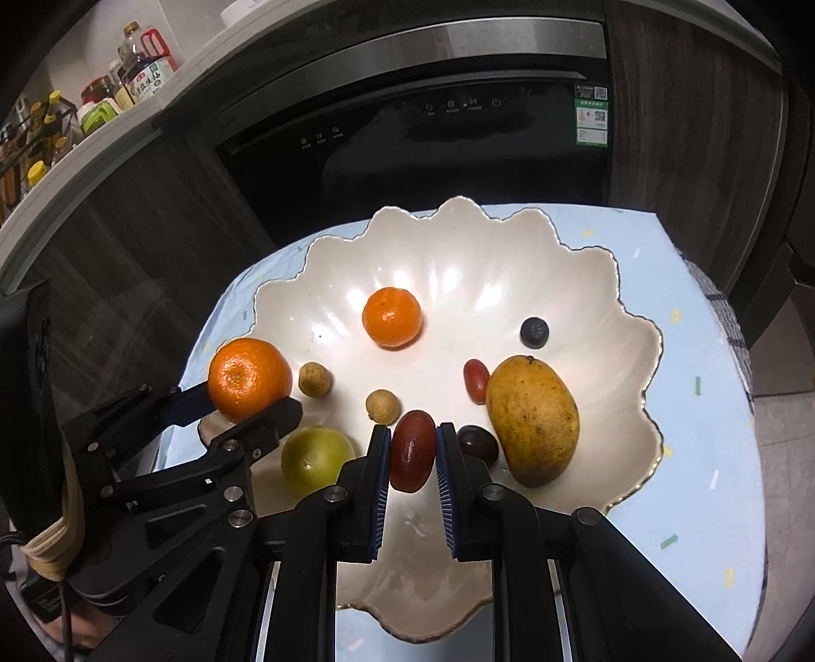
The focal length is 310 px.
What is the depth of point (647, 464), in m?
0.098
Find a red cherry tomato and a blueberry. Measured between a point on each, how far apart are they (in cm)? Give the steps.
Red cherry tomato: pixel (477, 380), depth ≈ 19.4 cm
Blueberry: pixel (534, 332), depth ≈ 20.2 cm
Gap across the image ≈ 5.2 cm
Depth gap = 20.2 − 19.4 = 0.8 cm
Distance = √(gap across the image² + depth gap²) = √(5.2² + 0.8²) = 5.3 cm
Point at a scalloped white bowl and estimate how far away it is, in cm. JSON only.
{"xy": [326, 255], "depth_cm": 24.8}
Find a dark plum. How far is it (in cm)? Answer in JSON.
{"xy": [478, 443], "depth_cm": 16.1}
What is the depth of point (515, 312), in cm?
22.1
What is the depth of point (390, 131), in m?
0.337
